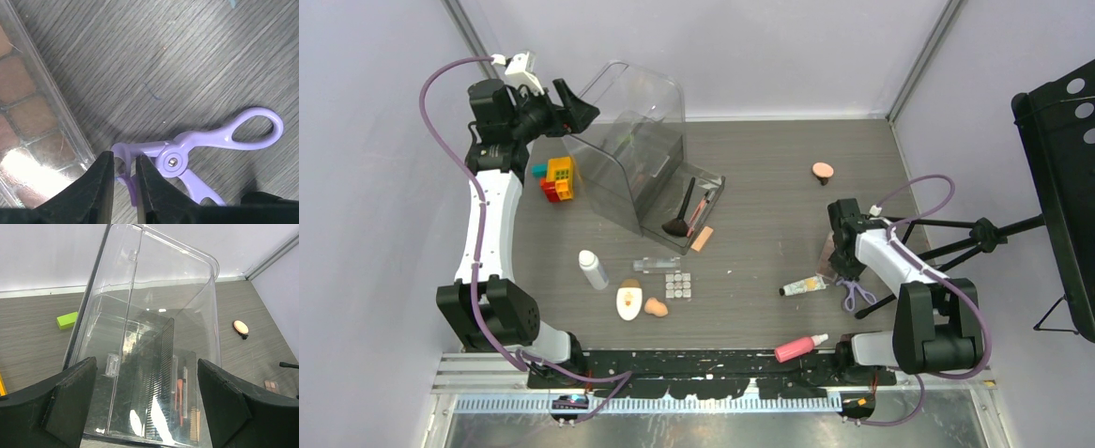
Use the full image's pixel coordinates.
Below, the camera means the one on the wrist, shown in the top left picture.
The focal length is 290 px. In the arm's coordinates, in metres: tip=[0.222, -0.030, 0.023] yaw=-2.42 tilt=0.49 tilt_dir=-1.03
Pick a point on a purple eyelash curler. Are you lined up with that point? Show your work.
Purple eyelash curler: at (195, 138)
Going straight down, the gripper lands at: (122, 155)
Error right in the image ~ 0.041 m
Error up in the image ~ 0.005 m
Image right, in the arm's axes = (cos(yaw), sin(yaw)) = (cos(-2.42), sin(-2.42)) = (-0.751, -0.661)
Image up, in the arm's axes = (-sin(yaw), cos(yaw)) = (0.661, -0.751)
Move = error right * image right + error up * image up = 0.041 * (-0.751, -0.661) + 0.005 * (0.661, -0.751) = (-0.027, -0.031) m
New position = tip + move = (0.222, -0.030) + (-0.027, -0.031) = (0.195, -0.061) m
Distance to move = sqrt((-0.027)**2 + (-0.031)**2) = 0.041 m
Lined up (within 0.02 m)? 0.041 >= 0.02, so no
